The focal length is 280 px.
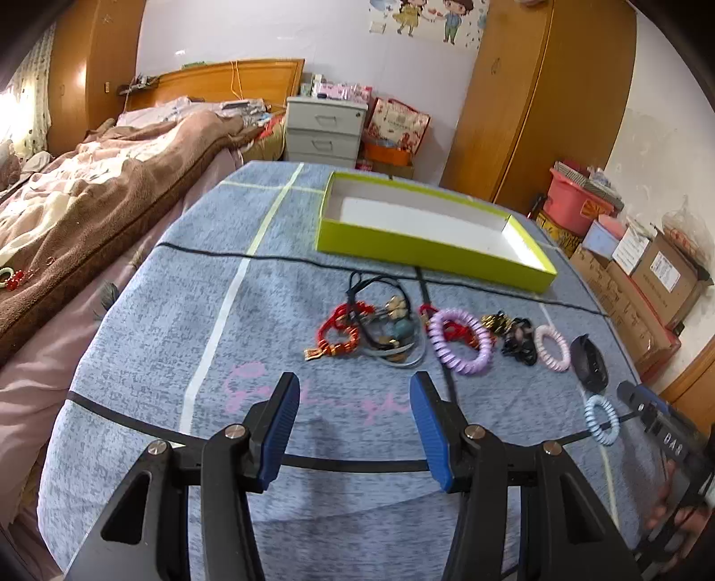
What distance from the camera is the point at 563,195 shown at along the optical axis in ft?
2.663

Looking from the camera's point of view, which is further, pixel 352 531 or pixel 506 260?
pixel 506 260

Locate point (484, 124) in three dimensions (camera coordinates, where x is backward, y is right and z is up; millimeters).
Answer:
(-1056, 671, 934)

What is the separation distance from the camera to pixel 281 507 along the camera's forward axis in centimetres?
10.2

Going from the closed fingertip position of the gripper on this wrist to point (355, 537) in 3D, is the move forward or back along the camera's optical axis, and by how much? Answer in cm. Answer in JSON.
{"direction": "back", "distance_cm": 3.4}

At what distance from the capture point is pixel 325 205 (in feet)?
0.921

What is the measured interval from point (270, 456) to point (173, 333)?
0.133m

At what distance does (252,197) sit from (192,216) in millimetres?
83

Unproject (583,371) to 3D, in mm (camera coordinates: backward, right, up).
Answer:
(-186, 218, -60)

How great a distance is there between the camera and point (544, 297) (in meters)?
0.274

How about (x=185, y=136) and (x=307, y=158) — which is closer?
(x=185, y=136)

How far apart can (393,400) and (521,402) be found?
0.102 metres

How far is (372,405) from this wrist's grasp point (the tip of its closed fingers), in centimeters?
3.2

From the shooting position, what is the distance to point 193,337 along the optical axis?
0.524 ft

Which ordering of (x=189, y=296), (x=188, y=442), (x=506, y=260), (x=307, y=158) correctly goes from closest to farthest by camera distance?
(x=188, y=442)
(x=189, y=296)
(x=506, y=260)
(x=307, y=158)

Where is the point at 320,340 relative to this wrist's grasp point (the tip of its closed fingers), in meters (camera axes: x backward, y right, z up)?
(-0.048, -0.021, 0.013)

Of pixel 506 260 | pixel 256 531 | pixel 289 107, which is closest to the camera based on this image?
pixel 256 531

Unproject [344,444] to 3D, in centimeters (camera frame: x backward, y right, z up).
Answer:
(-13.1, -0.4, -7.1)

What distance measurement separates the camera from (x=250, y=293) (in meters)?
0.197

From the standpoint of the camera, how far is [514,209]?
103.3 cm

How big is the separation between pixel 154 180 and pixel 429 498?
2.398 feet

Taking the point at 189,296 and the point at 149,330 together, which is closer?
the point at 149,330

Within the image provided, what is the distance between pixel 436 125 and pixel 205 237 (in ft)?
5.928

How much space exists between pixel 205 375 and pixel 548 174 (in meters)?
1.346

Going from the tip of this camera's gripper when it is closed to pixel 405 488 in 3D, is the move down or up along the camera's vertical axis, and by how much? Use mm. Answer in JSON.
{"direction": "down", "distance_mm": 58}

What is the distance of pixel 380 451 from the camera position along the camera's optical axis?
0.131 metres

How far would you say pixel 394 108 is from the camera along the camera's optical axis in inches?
51.14
